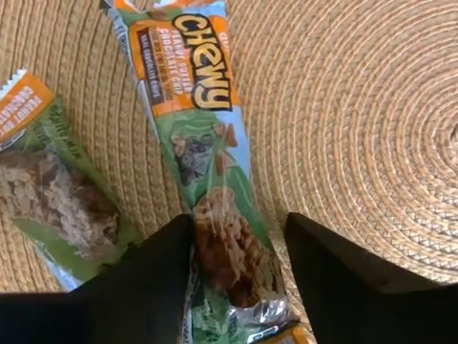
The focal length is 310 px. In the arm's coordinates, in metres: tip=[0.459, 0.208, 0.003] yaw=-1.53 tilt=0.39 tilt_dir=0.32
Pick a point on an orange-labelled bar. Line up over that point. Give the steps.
Orange-labelled bar: at (199, 163)
Where the gripper would land: (237, 226)
Error right in the image: about -0.011 m
Error up in the image: about 0.020 m
Image right, in the arm's axes = (cos(yaw), sin(yaw)) = (cos(-1.53), sin(-1.53)) = (0.041, -0.999)
Image up, in the arm's axes = (-sin(yaw), cos(yaw)) = (0.999, 0.041)
Move = error right * image right + error up * image up = -0.011 * (0.041, -0.999) + 0.020 * (0.999, 0.041) = (0.020, 0.012) m
Target = tip + move = (0.459, 0.208) + (0.020, 0.012) = (0.479, 0.220) m
Length of the move = sqrt(0.020^2 + 0.012^2) = 0.023 m
Lined up before moving (within 0.02 m)? 0.023 >= 0.02, so no
